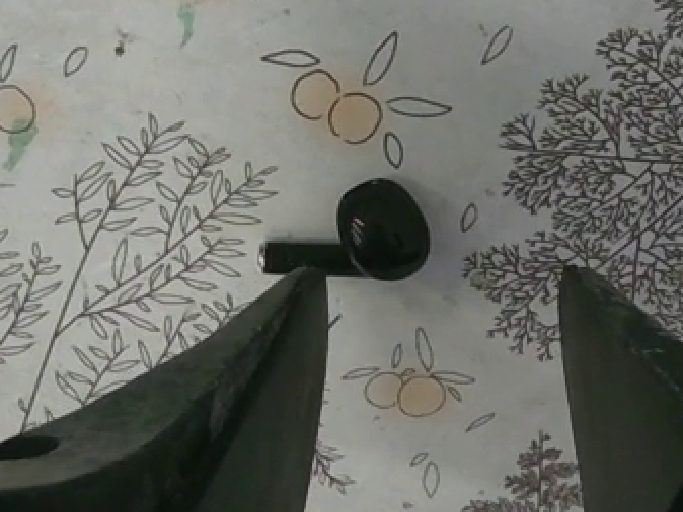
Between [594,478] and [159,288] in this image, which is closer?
[594,478]

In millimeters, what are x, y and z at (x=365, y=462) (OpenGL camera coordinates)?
(6, -43, -190)

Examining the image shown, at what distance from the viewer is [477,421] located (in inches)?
7.24

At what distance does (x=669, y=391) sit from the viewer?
8.7cm

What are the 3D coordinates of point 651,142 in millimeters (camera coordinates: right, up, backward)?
(56, 21, -153)

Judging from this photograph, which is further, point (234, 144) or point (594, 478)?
point (234, 144)

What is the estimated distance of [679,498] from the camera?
0.235ft

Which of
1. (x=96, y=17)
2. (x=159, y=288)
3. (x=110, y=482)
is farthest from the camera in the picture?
(x=159, y=288)

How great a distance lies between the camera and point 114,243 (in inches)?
6.58

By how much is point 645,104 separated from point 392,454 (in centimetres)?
8.9

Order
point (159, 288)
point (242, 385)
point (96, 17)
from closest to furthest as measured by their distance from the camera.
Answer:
point (242, 385) → point (96, 17) → point (159, 288)

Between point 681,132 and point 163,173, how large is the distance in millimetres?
94

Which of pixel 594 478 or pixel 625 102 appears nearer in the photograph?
pixel 594 478

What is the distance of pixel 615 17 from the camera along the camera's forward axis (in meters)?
0.143

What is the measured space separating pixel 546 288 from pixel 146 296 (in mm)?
76

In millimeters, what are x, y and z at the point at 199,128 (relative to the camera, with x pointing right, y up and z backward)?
(-24, 23, -156)

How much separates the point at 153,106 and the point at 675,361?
0.098 metres

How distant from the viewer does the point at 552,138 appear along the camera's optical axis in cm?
15.4

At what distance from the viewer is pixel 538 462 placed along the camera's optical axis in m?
0.188

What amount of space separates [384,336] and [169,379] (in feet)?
0.262

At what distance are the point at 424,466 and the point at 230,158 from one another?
7.9cm

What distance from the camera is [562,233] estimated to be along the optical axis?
16.3cm

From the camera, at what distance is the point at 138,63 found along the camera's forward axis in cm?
15.1
